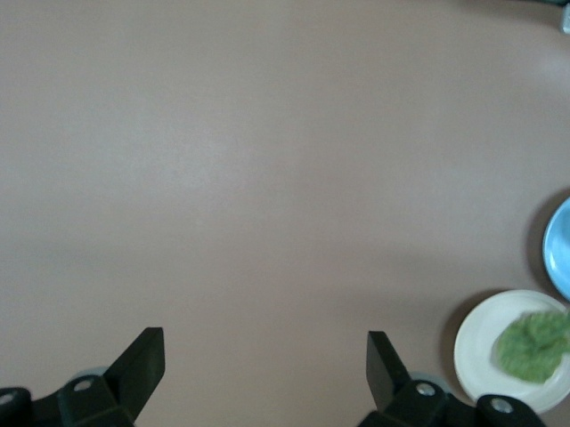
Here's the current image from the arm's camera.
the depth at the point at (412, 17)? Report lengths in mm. around 539mm
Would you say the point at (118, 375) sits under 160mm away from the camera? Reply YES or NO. YES
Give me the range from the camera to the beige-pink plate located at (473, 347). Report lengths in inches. around 21.8in
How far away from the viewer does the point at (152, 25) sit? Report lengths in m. around 0.547m
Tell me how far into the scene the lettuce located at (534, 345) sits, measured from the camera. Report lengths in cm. around 54.4cm
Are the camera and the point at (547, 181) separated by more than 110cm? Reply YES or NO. NO
